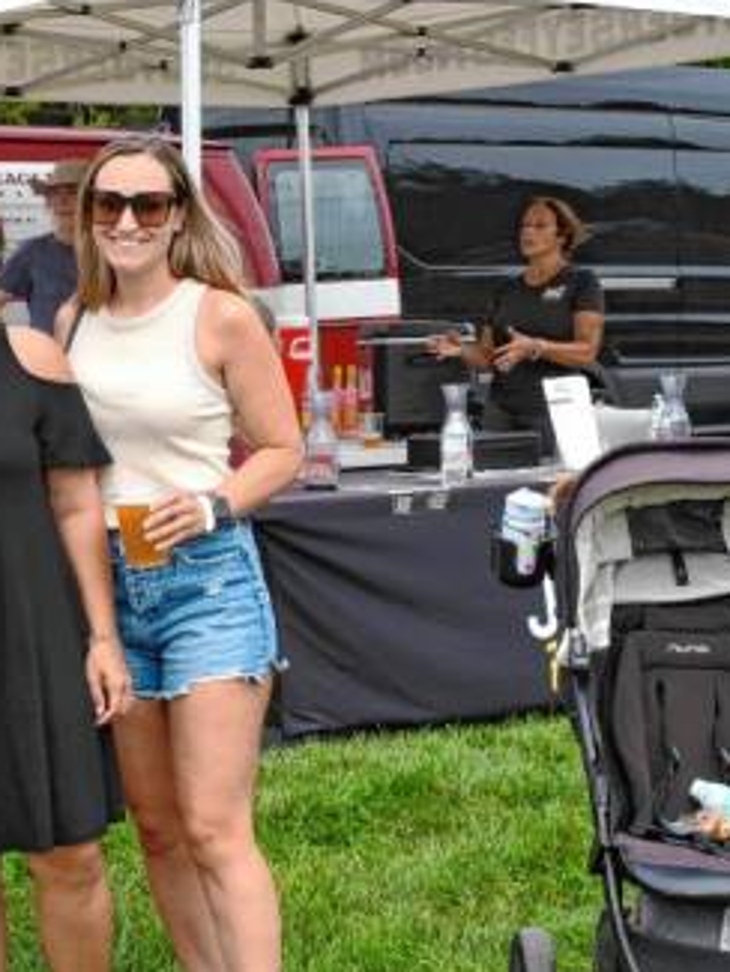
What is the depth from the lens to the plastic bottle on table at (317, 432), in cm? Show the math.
Edges: (327, 390), (315, 488)
Real span across the line of sight ≈ 32.6 cm
Span in pixels = sqrt((327 - 315)^2 + (488 - 390)^2) = 99 px
Focal length ≈ 2220 px
Distance from the camera = focal length * real span / span in pixels = 2220 * 32.6 / 99 = 731.0 cm
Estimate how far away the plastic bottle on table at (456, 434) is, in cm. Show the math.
Edges: (458, 382), (456, 486)
Real span across the line of sight ≈ 34.7 cm
Span in pixels = sqrt((458 - 456)^2 + (486 - 382)^2) = 104 px
Distance from the camera = focal length * real span / span in pixels = 2220 * 34.7 / 104 = 740.7 cm
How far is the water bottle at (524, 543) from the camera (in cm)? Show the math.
Edges: (531, 487), (514, 586)
Real span across the line of sight ≈ 20.6 cm
Span in pixels = sqrt((531 - 514)^2 + (586 - 487)^2) = 100 px
Distance from the camera = focal length * real span / span in pixels = 2220 * 20.6 / 100 = 457.3 cm
